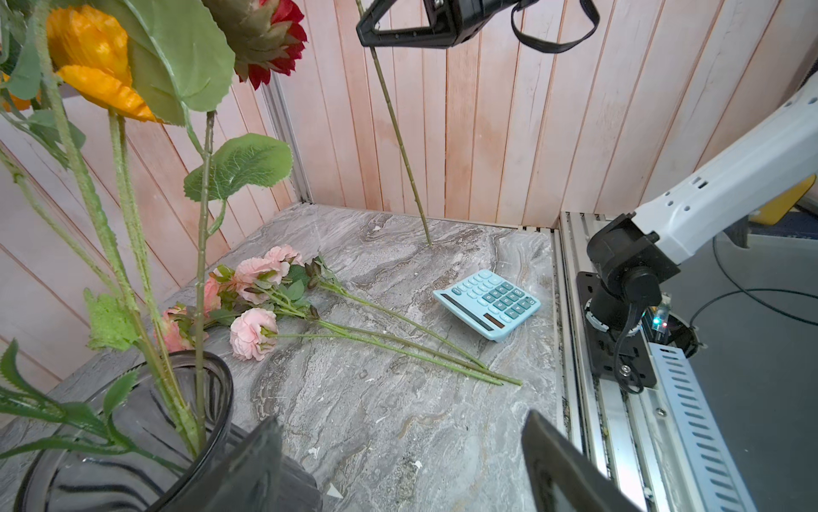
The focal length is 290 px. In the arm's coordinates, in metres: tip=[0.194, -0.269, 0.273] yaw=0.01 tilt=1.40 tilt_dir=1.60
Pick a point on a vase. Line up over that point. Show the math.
Vase: pixel (88, 483)
Spot straight below the gripper: below the image
Error right in the image: about -0.174 m
Error up in the image: about 0.010 m
Image right, in the arm's axes = (cos(yaw), sin(yaw)) = (cos(0.01), sin(0.01)) = (1.000, 0.010)
Image up, in the arm's axes = (-sin(yaw), cos(yaw)) = (-0.010, 1.000)
Move = error right * image right + error up * image up = -0.174 * (1.000, 0.010) + 0.010 * (-0.010, 1.000) = (-0.174, 0.008) m
New position = tip + move = (0.194, -0.269) + (-0.174, 0.008) = (0.020, -0.261) m
Length of the move = sqrt((-0.174)^2 + 0.008^2) = 0.174 m
Already lined up (within 0.02 m)? 0.174 >= 0.02, so no
